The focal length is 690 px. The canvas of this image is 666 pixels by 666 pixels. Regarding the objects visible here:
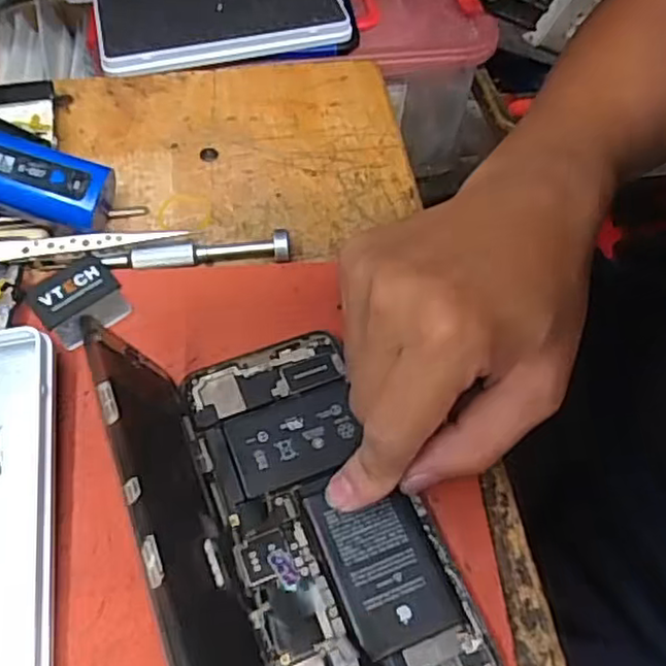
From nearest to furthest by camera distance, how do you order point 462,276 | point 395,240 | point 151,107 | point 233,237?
point 462,276 < point 395,240 < point 233,237 < point 151,107

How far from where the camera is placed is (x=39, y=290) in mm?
329

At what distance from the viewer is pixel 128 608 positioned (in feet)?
0.857

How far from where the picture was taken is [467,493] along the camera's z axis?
0.290 m

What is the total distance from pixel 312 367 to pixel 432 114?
0.322 metres

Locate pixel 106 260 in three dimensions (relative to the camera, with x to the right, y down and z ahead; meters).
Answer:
(-0.117, -0.038, 0.347)

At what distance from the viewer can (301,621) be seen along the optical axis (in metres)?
0.258

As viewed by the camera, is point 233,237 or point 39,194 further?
point 233,237

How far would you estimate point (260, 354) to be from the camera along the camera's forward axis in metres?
0.317

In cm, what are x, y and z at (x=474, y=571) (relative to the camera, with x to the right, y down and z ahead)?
(5.3, 8.9, 27.5)

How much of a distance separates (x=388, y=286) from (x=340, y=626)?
123 mm

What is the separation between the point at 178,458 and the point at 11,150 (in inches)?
6.82

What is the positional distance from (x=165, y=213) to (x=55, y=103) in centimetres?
12.1

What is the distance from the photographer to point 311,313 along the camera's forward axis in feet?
1.109

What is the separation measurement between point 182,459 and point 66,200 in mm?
139

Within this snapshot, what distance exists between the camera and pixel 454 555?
0.277m

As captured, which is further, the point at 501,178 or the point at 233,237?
the point at 233,237

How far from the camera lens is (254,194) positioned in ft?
1.258

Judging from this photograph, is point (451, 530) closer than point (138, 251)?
Yes

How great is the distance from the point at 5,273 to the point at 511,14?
0.425 metres

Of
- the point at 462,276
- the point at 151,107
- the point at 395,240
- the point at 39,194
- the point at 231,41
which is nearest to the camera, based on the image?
the point at 462,276

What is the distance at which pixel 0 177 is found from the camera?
1.044 ft

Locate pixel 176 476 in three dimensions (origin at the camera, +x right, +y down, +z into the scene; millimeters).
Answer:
(-65, 58, 287)
